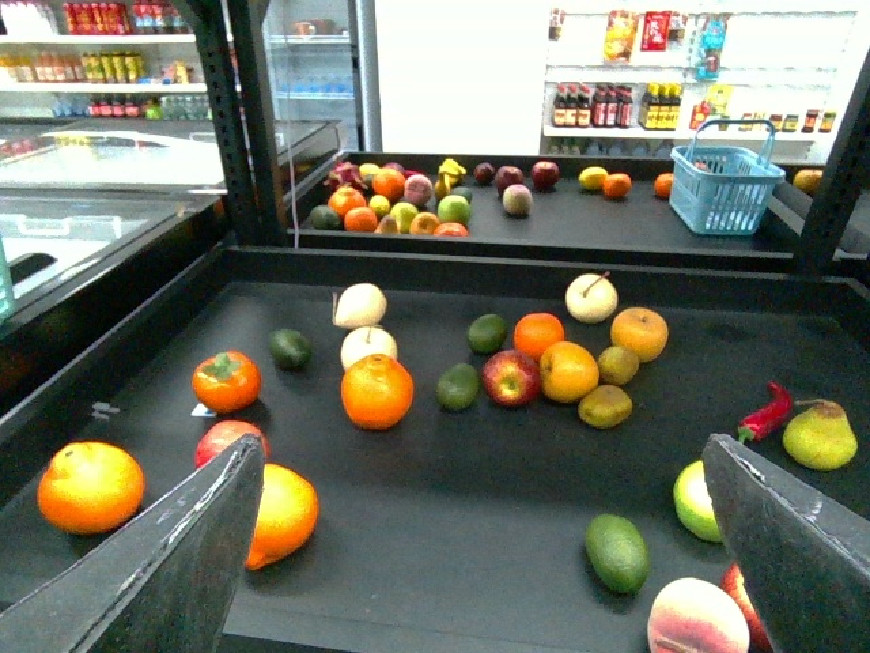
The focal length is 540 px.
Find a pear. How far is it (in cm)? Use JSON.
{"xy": [820, 441], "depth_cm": 62.1}
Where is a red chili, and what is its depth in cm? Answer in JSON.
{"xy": [768, 418], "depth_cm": 69.5}
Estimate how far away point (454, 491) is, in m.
0.630
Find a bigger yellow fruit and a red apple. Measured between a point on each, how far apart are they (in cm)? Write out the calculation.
Bigger yellow fruit: at (568, 367), depth ≈ 73.8 cm
Red apple: at (511, 374), depth ≈ 73.7 cm
Gap across the image ≈ 7.9 cm
Depth gap = 73.8 - 73.7 = 0.1 cm
Distance = sqrt(gap across the image^2 + depth gap^2) = sqrt(7.9^2 + 0.1^2) = 7.9 cm
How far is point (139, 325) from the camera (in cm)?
84.2
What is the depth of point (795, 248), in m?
0.988
